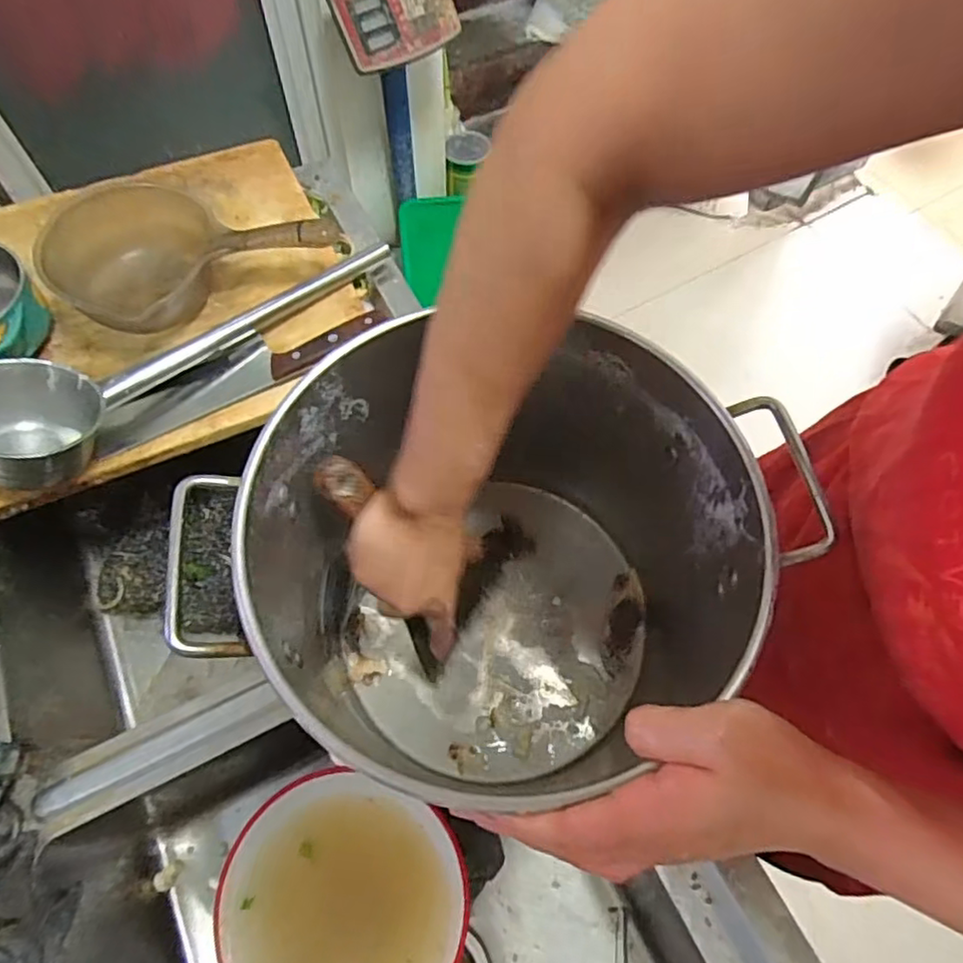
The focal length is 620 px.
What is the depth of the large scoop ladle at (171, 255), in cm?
64.1
